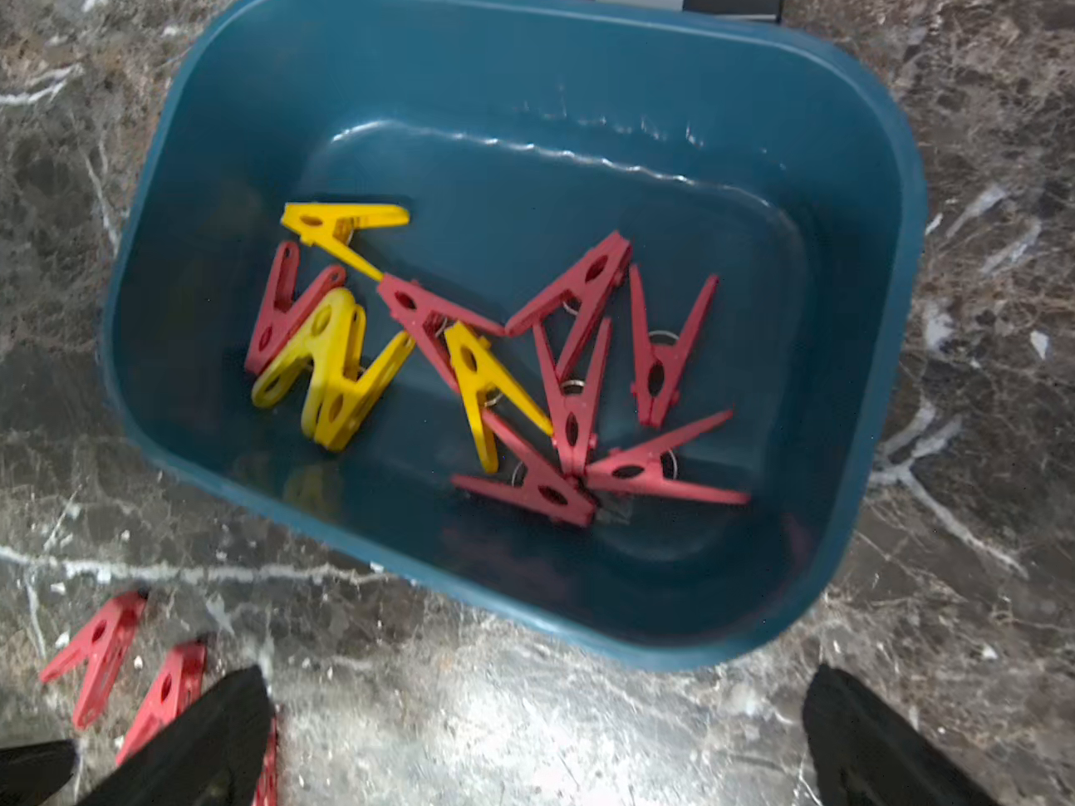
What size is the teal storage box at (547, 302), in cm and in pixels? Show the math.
Real size ≈ 24.4 cm
Endpoints: (137, 191), (889, 396)
Size in the image = √((889 - 137)² + (396 - 191)²) = 779 px
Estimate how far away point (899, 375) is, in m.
0.20
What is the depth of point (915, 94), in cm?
20.6
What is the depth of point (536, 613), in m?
0.15
